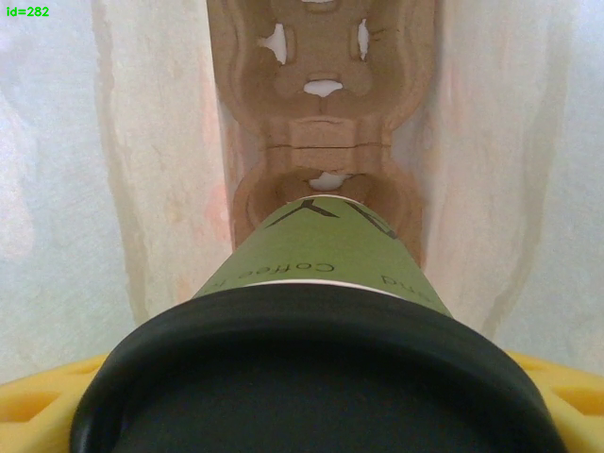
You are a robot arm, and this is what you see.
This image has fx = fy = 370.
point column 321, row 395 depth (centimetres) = 5
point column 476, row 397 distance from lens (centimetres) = 6
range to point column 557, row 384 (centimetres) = 7
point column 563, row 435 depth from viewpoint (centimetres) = 6
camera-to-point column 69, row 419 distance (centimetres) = 6
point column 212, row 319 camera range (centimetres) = 6
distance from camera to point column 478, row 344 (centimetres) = 6
